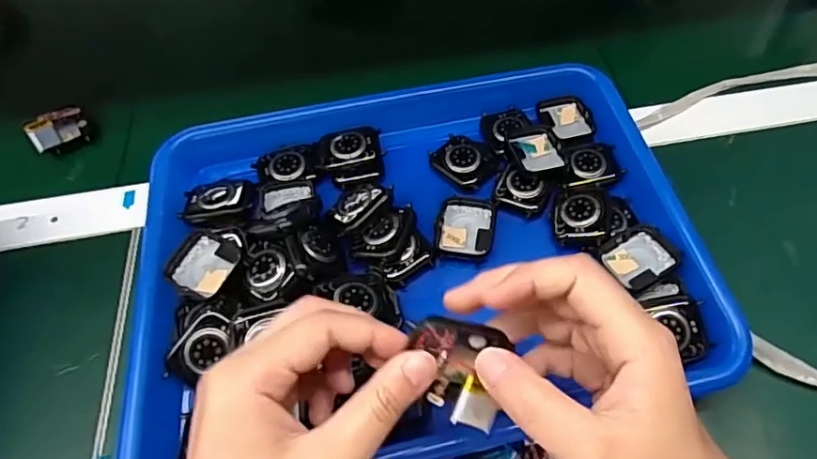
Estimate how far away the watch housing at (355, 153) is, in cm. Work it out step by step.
Endpoints: (319, 153), (381, 153)
Real size ≈ 4.4 cm
Size in the image = 381 - 319 = 62 px
Focal length ≈ 560 px
Depth = focal length × real size / size in the image = 560 × 4.4 / 62 = 39.7 cm
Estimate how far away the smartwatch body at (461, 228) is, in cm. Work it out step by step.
Endpoints: (464, 197), (464, 259)
Real size ≈ 4.0 cm
Size in the image = 259 - 197 = 62 px
Depth = focal length × real size / size in the image = 560 × 4.0 / 62 = 36.1 cm
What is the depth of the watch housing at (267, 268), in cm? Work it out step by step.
Endpoints: (270, 241), (270, 303)
Real size ≈ 3.6 cm
Size in the image = 303 - 241 = 62 px
Depth = focal length × real size / size in the image = 560 × 3.6 / 62 = 32.5 cm
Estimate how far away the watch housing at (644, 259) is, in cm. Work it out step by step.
Endpoints: (614, 277), (666, 238)
Real size ≈ 3.9 cm
Size in the image = √((666 - 614)² + (277 - 238)²) = 65 px
Depth = focal length × real size / size in the image = 560 × 3.9 / 65 = 33.6 cm
